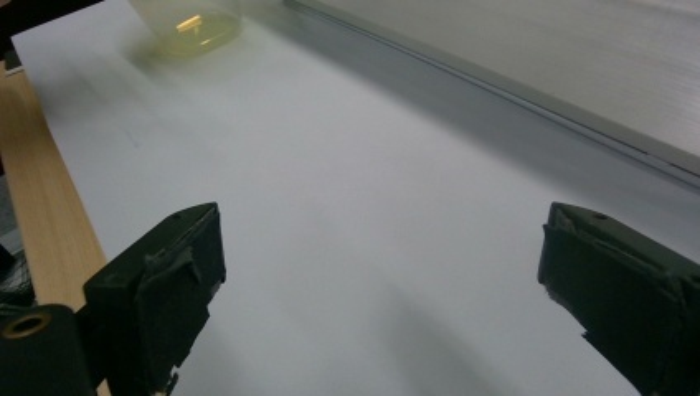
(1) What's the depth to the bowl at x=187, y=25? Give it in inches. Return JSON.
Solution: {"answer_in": 11.9}
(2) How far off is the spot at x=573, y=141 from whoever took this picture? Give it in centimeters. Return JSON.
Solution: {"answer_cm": 20.2}
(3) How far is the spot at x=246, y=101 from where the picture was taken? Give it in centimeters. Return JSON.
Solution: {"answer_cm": 26.2}
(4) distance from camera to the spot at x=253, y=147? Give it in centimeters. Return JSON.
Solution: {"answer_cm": 23.2}
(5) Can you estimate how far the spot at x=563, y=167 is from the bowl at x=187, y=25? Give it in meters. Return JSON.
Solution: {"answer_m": 0.304}
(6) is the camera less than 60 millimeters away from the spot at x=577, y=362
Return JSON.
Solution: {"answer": false}
